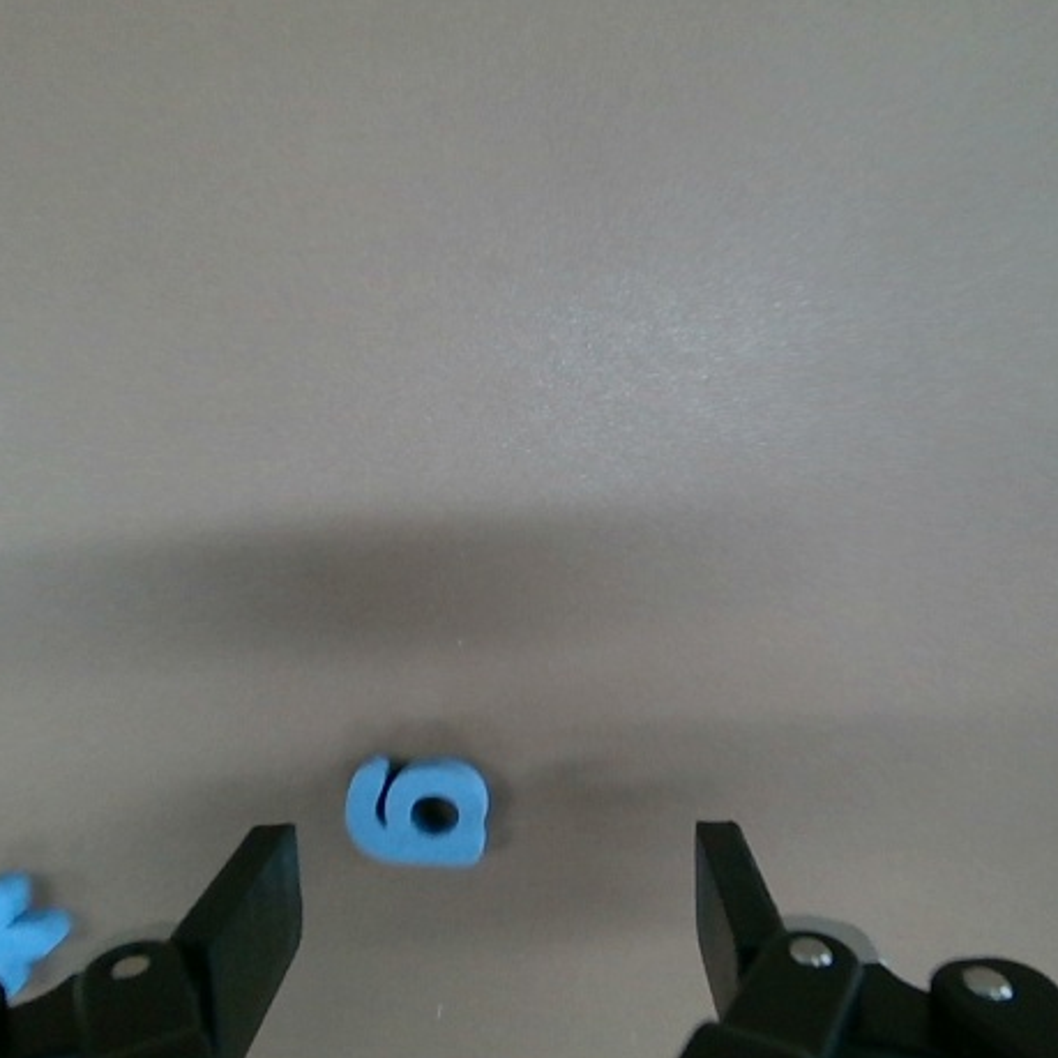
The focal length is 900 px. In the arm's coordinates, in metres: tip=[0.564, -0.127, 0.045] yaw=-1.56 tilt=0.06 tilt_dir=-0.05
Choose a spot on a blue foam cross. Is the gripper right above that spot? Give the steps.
Blue foam cross: at (3, 939)
Going straight down, the gripper lands at: (506, 769)
Error right in the image ~ -0.119 m
Error up in the image ~ -0.038 m
Image right, in the arm's axes = (cos(yaw), sin(yaw)) = (cos(-1.56), sin(-1.56)) = (0.011, -1.000)
Image up, in the arm's axes = (-sin(yaw), cos(yaw)) = (1.000, 0.011)
Move = error right * image right + error up * image up = -0.119 * (0.011, -1.000) + (-0.038) * (1.000, 0.011) = (-0.039, 0.119) m
New position = tip + move = (0.564, -0.127) + (-0.039, 0.119) = (0.525, -0.008) m
Length of the move = sqrt((-0.039)**2 + 0.119**2) = 0.125 m
Lined up (within 0.02 m)? 0.125 >= 0.02, so no
